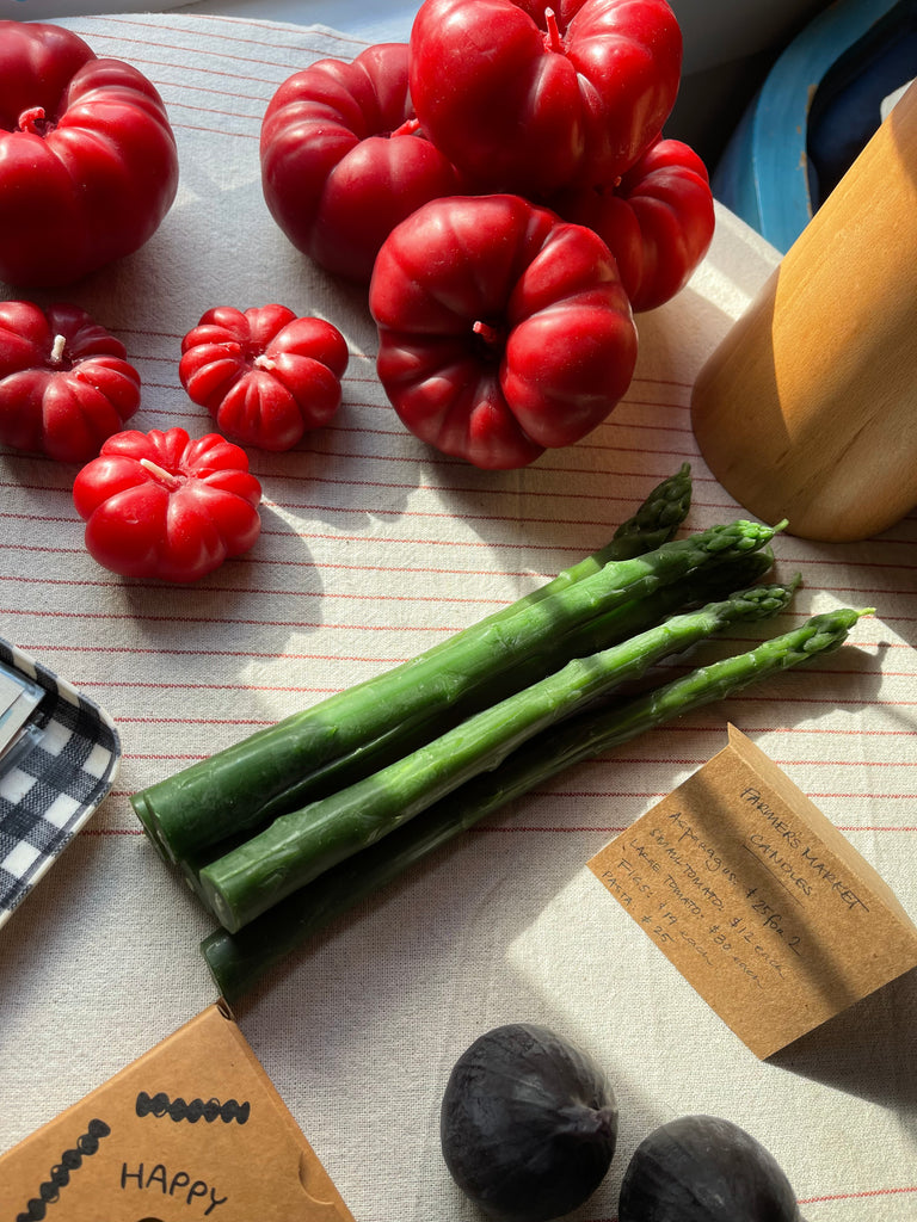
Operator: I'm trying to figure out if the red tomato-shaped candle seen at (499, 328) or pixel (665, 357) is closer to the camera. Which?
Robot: The red tomato-shaped candle seen at (499, 328)
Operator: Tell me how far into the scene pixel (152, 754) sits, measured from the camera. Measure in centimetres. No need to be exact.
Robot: Approx. 44 centimetres
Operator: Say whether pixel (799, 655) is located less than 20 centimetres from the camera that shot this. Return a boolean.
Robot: False
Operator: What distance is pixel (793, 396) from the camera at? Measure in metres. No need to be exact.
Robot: Approx. 0.48 metres
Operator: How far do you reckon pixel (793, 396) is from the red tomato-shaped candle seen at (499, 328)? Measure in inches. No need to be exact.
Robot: Approx. 4 inches
